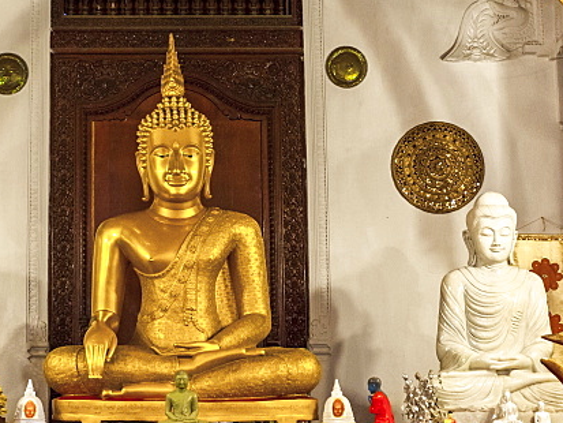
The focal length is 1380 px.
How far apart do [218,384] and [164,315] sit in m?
0.79

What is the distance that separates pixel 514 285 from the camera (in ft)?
24.9

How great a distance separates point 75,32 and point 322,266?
2.12m

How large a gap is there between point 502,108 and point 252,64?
1587 millimetres

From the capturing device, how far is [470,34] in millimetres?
8728

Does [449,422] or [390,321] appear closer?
[449,422]

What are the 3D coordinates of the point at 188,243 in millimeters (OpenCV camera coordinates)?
(-538, 186, 7990)

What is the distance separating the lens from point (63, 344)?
8.20 m

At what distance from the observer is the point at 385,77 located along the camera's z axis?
8751 millimetres

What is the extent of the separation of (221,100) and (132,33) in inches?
27.5

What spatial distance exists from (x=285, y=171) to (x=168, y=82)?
97cm

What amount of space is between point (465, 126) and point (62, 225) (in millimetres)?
2598

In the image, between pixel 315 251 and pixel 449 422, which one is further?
pixel 315 251

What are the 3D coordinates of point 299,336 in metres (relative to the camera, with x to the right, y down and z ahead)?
(0.10, 0.75, 8.39)

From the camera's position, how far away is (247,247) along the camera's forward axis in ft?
26.4

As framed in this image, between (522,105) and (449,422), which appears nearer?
(449,422)

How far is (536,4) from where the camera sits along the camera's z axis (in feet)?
28.4

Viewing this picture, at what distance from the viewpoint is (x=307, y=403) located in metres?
7.25

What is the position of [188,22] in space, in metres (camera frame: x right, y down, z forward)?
(-0.58, -1.19, 8.61)

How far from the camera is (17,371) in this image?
824 cm

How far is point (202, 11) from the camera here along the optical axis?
8.60 m
